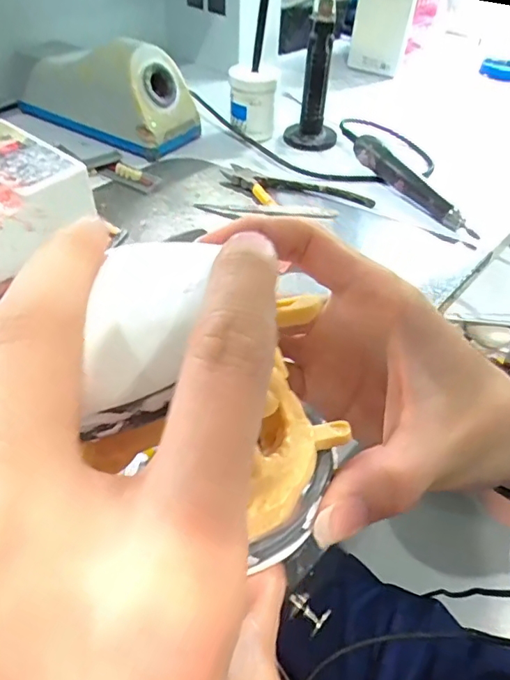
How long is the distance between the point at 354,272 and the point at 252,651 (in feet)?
0.400

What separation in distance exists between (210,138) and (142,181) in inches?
5.93

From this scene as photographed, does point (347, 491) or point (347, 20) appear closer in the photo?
point (347, 491)

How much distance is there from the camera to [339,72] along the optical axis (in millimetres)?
860

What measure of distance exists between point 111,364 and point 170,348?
13mm

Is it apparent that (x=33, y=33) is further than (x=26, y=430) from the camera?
Yes

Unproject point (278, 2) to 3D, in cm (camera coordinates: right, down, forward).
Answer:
(3.3, -48.3, 72.2)

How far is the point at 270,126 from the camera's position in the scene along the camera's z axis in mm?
585

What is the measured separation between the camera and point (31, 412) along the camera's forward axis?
0.273 ft

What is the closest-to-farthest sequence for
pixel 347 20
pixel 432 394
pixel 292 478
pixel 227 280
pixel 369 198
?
pixel 227 280, pixel 292 478, pixel 432 394, pixel 369 198, pixel 347 20

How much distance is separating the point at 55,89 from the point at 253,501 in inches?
23.97

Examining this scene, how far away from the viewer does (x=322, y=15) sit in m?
0.502

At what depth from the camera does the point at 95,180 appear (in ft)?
1.678

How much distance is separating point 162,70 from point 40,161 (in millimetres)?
208

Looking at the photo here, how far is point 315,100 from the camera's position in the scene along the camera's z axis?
54.1cm

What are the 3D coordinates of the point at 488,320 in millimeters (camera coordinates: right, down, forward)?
(269, -22, 582)

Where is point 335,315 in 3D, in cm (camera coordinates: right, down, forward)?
(3.1, -1.0, 19.4)

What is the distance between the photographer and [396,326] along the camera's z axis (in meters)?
0.177

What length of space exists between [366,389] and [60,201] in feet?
0.979

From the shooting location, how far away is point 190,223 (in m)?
0.454

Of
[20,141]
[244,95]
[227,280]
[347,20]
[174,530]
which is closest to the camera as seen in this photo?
[174,530]

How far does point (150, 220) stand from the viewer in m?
0.456

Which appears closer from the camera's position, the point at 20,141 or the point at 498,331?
the point at 20,141
